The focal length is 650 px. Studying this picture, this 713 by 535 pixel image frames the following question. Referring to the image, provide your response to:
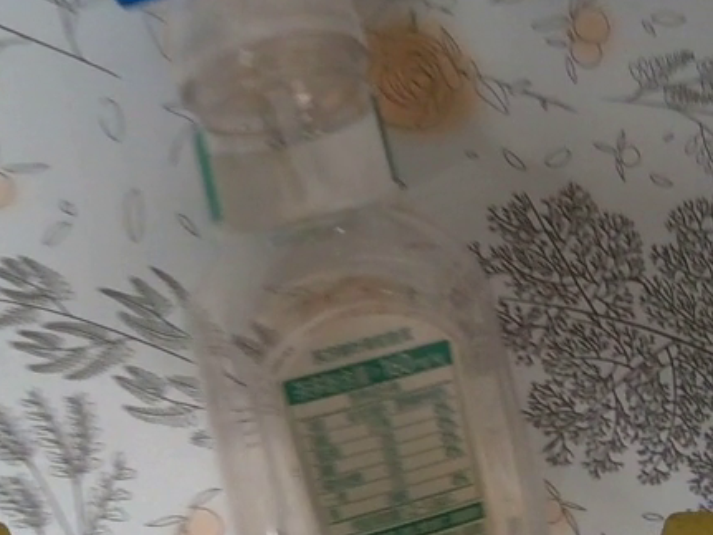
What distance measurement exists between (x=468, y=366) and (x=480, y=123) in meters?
0.085

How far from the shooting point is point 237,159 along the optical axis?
0.410 feet

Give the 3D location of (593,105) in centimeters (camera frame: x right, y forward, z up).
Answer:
(6.4, 17.9, 4.4)

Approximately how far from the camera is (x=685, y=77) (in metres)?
0.183

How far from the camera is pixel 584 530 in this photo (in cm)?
17.0

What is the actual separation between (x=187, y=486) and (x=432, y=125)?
112mm

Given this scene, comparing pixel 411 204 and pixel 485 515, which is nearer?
pixel 485 515

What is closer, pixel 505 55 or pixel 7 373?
pixel 7 373

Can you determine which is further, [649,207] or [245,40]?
[649,207]

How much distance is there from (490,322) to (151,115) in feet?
0.336

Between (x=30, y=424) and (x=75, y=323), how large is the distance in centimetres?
2.7

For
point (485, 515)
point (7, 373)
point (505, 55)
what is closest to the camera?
point (485, 515)

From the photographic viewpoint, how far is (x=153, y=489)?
157mm

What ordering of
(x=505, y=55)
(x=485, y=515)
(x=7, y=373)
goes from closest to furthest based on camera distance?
(x=485, y=515) < (x=7, y=373) < (x=505, y=55)

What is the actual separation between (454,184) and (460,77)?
0.029m

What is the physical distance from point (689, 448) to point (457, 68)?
4.71 inches

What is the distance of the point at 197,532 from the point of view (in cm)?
15.8

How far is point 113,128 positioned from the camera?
0.162m

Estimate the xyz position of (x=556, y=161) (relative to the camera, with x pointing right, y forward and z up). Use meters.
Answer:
(0.053, 0.176, 0.028)

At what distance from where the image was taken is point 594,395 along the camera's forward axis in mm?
173

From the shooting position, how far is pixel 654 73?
182mm

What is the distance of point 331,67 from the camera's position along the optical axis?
0.130 metres

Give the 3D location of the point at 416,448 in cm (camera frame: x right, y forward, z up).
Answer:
(1.0, 10.7, -3.0)
